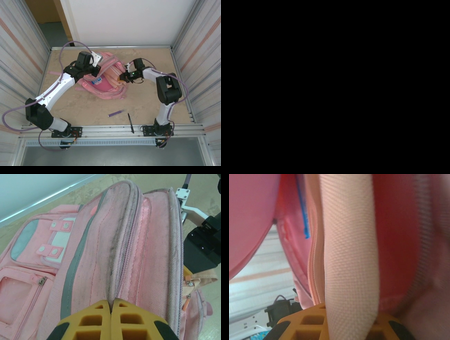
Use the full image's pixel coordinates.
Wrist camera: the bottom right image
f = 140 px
Operator: Find the distance between the pale pink woven strap at x=349, y=243 and the camera.
A) 90 millimetres B) 54 millimetres C) 148 millimetres D) 33 millimetres
Robot: B
Operator: As seen in the photo, which lies farther from the camera: the spot at pixel x=267, y=299 or the spot at pixel x=297, y=301?
A) the spot at pixel x=297, y=301 B) the spot at pixel x=267, y=299
Robot: B
Operator: How far do you reckon the pale pink woven strap at x=349, y=243 is from the spot at pixel x=364, y=215? Give it in millimeters.
Robot: 13 millimetres
Operator: How far into the scene is the spot at pixel x=306, y=290, counting from the camera?
A) 548 millimetres B) 351 millimetres C) 225 millimetres D) 855 millimetres
Robot: C
Operator: Please compare the spot at pixel x=364, y=215 and the spot at pixel x=283, y=285 and say which is nearer to the camera.
A) the spot at pixel x=364, y=215 B) the spot at pixel x=283, y=285
Robot: A
Operator: Range to the spot at pixel x=266, y=270?
A) 737 millimetres B) 1112 millimetres
Robot: A
Operator: The spot at pixel x=283, y=285 is how far from the spot at pixel x=297, y=301?
A) 853 millimetres B) 355 millimetres C) 550 millimetres D) 229 millimetres
Robot: B
Operator: i need the depth for the spot at pixel x=271, y=269
A) 1583 millimetres B) 351 millimetres C) 746 millimetres D) 3360 millimetres
Robot: C
